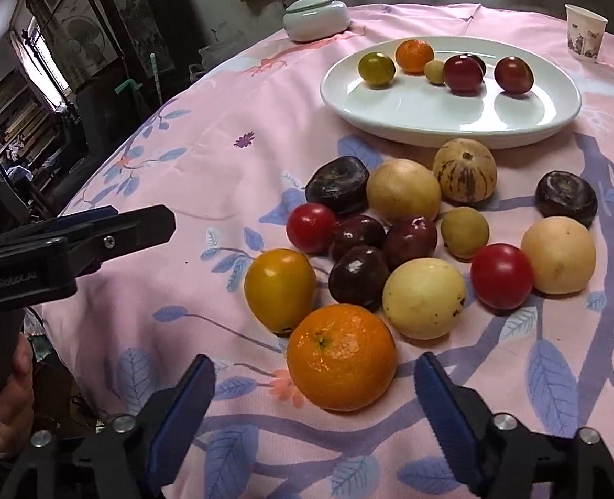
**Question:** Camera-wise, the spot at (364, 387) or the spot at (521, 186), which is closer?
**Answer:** spot at (364, 387)

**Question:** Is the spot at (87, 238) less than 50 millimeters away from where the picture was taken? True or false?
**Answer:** false

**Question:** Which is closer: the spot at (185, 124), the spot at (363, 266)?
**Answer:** spot at (363, 266)

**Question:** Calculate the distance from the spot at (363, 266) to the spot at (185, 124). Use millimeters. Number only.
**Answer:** 395

